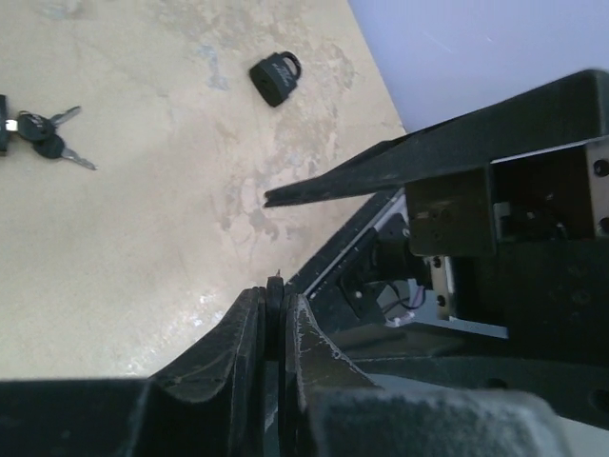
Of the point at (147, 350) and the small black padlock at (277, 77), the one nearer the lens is the point at (147, 350).
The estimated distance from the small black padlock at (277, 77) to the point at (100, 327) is 35 cm.
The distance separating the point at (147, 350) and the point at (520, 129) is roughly 36 cm.
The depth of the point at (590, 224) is 14 cm.
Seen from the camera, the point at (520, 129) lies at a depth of 14 cm.
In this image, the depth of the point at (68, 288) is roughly 34 cm.
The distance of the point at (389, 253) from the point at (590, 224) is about 44 cm.
